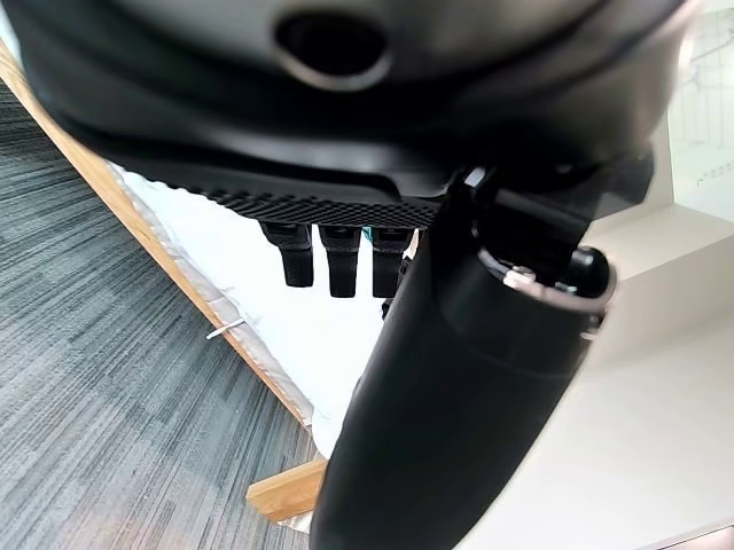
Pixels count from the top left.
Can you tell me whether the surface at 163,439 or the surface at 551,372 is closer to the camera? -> surface at 551,372
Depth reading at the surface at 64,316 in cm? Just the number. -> 73.1
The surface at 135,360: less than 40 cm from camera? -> nope
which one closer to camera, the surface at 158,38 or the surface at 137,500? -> surface at 158,38
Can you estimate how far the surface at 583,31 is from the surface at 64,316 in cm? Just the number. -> 98.6
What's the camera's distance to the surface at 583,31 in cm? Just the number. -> 4.0
